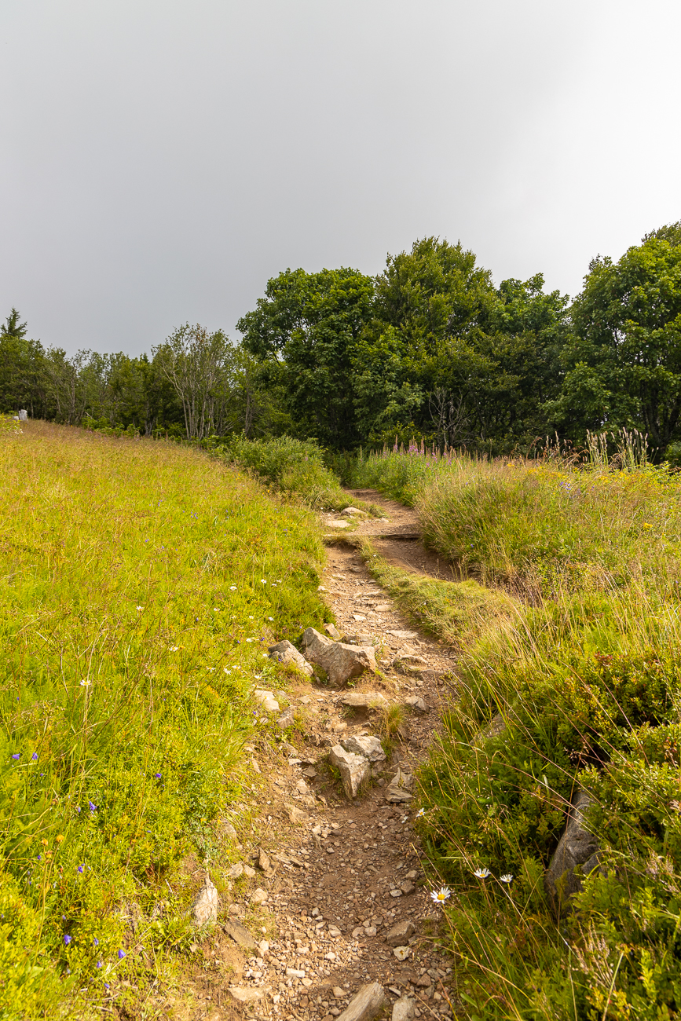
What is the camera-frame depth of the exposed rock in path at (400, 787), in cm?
327.1
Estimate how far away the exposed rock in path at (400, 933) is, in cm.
227.0
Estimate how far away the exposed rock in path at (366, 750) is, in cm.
355.3
